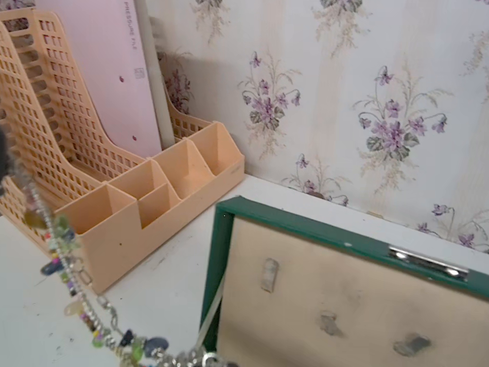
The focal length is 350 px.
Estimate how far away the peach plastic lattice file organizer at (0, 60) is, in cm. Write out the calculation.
Real span: about 41.8 cm
Edge pixels: (5, 11), (177, 230)
Apparent span = sqrt((177 - 5)^2 + (230 - 11)^2) = 278 px
Distance = focal length * real span / apparent span = 350 * 41.8 / 278 = 52.6 cm
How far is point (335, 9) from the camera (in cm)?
49.4
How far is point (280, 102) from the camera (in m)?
0.596
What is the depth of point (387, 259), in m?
0.174
